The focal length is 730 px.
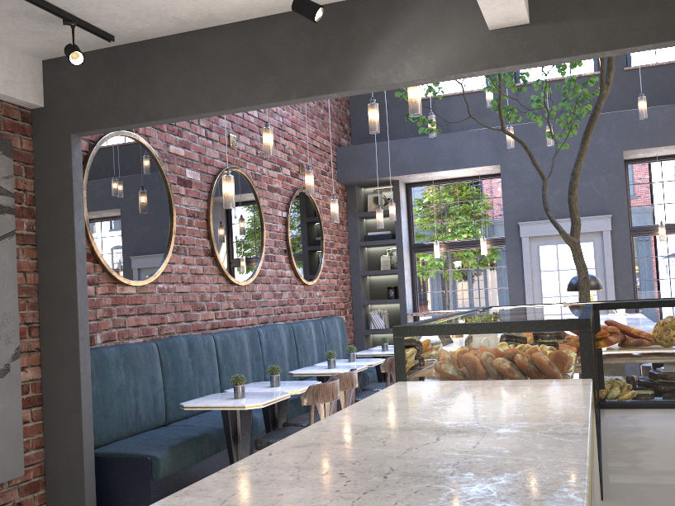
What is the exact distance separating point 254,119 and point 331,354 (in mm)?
2787

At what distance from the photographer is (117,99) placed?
4481mm

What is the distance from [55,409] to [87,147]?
1848 millimetres

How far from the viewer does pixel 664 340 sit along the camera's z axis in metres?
3.05

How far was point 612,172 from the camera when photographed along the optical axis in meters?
9.12

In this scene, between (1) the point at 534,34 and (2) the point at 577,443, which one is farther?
(1) the point at 534,34

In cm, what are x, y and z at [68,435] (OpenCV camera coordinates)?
(-167, 113, 451)

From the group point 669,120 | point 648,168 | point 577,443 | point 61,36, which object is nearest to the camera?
point 577,443

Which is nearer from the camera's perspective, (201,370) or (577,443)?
(577,443)

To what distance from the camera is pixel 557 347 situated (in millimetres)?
1853

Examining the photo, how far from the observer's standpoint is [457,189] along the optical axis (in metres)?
10.5

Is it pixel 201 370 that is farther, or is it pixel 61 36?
pixel 201 370

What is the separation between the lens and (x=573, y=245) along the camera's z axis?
469 centimetres

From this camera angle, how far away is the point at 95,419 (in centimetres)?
475

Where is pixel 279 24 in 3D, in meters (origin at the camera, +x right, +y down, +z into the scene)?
(-0.32, -1.29, 4.14)

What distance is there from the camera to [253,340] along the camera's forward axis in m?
7.06

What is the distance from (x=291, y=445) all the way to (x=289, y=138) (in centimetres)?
778

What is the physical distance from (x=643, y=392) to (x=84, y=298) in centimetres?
326

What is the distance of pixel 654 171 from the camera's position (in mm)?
9669

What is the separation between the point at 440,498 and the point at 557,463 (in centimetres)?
22

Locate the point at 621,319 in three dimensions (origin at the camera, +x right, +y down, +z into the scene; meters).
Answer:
(1.21, 0.28, 3.11)

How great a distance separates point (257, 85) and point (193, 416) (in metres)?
2.93

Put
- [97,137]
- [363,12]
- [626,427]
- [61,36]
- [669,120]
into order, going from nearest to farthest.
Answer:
[626,427]
[363,12]
[61,36]
[97,137]
[669,120]
